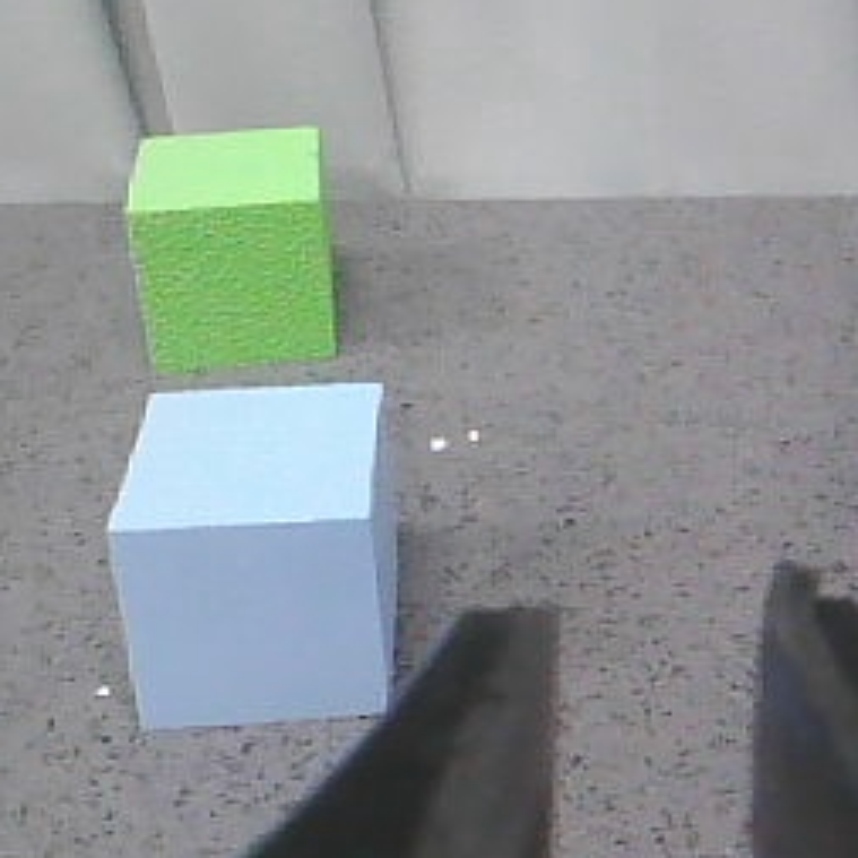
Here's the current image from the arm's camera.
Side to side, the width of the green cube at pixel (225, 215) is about 6.1 centimetres.
